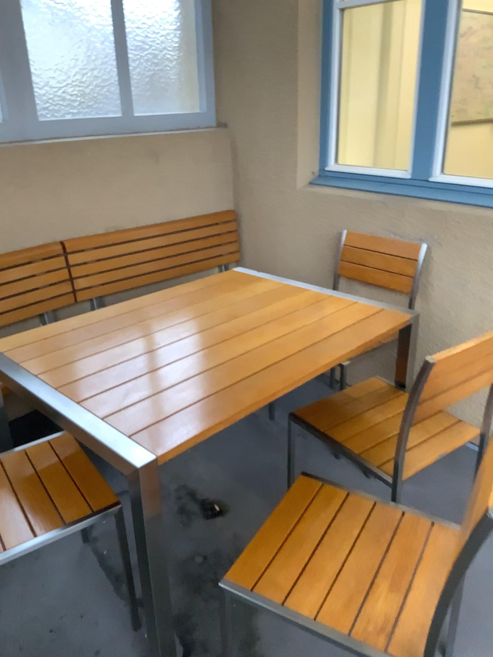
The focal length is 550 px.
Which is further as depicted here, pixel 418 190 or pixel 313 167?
pixel 313 167

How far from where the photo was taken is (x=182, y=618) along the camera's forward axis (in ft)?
5.36

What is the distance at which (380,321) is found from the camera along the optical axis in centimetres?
185

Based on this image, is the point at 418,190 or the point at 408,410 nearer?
the point at 408,410

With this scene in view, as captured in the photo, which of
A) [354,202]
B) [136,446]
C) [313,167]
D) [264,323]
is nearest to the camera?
[136,446]

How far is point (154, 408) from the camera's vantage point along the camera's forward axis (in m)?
1.37

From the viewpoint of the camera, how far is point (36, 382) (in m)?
1.51

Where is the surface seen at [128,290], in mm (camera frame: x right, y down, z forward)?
(-623, -167, 2928)

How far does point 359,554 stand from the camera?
50.4 inches

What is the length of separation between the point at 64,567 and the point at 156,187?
1.92 metres

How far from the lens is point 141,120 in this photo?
3.02 metres

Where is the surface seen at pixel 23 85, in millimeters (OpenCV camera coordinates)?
(-1012, -1078, 2506)

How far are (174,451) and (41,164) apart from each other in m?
1.82

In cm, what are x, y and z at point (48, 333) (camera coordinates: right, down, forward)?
(-65, 4, 182)

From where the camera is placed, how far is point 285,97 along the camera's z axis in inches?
111

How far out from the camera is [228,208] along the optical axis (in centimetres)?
331

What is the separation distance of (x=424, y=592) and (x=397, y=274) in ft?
5.01

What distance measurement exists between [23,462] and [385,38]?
293cm

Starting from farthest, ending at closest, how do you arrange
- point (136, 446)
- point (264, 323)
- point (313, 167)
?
point (313, 167), point (264, 323), point (136, 446)

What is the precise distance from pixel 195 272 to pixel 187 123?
840 mm

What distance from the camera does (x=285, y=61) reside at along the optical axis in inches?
108

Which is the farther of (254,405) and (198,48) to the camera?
(198,48)

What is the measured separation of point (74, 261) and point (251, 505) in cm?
144
